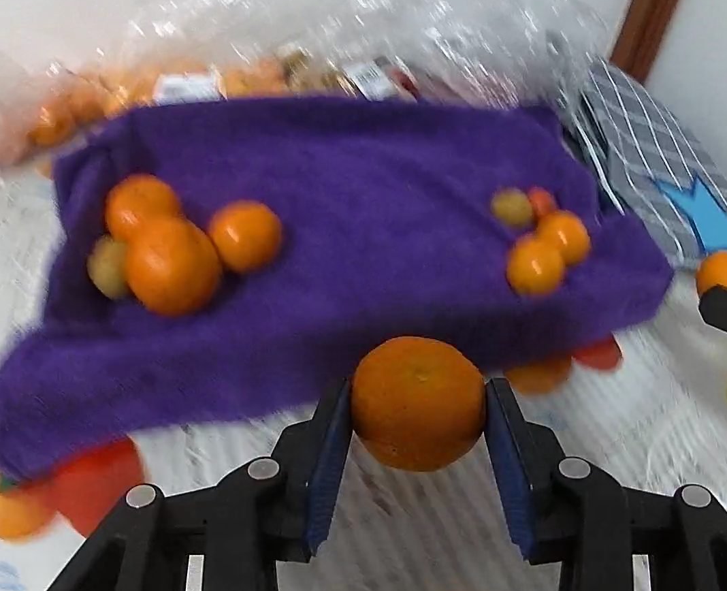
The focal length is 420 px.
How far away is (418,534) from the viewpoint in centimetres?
13.3

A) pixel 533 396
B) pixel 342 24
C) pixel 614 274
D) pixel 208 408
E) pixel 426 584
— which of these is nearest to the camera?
pixel 426 584

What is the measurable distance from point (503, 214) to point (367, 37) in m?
0.215

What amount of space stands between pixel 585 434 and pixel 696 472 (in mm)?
74

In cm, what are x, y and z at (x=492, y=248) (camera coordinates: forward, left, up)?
(23.7, -7.5, 2.7)

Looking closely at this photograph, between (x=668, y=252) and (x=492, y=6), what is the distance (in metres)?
0.270

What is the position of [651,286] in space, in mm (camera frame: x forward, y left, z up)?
(193, -159, 4)

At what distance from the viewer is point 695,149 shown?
37.4 cm

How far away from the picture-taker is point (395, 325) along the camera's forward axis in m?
0.151

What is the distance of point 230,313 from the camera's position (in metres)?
0.182

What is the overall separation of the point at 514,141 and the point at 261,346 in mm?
277

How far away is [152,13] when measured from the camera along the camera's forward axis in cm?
27.4

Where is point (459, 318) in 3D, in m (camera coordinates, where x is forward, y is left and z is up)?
(0.157, -0.037, -0.009)

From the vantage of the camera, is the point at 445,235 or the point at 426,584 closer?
the point at 426,584

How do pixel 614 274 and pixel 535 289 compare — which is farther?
pixel 614 274

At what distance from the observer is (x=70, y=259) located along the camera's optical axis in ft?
0.499

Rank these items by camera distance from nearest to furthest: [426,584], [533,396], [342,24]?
[426,584]
[533,396]
[342,24]

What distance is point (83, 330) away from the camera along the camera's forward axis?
136mm

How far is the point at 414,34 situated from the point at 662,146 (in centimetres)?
29.6

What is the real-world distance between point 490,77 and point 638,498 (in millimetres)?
386

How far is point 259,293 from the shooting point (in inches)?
7.58

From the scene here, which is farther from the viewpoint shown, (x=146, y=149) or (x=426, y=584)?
(x=146, y=149)

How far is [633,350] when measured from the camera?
20.5 centimetres
